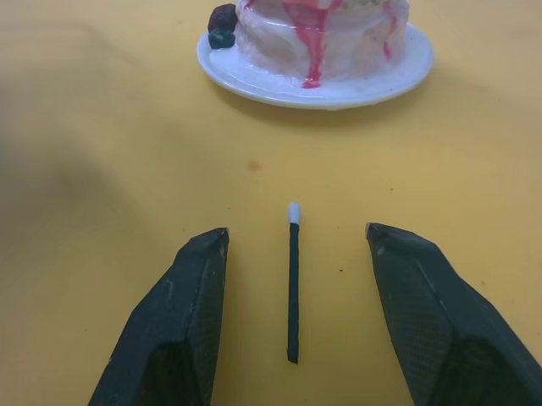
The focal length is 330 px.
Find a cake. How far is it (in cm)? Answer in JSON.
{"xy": [313, 41], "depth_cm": 13.4}
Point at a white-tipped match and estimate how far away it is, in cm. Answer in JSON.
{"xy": [294, 211], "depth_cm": 11.1}
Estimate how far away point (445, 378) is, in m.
0.062
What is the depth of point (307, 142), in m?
0.140
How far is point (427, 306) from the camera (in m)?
0.065
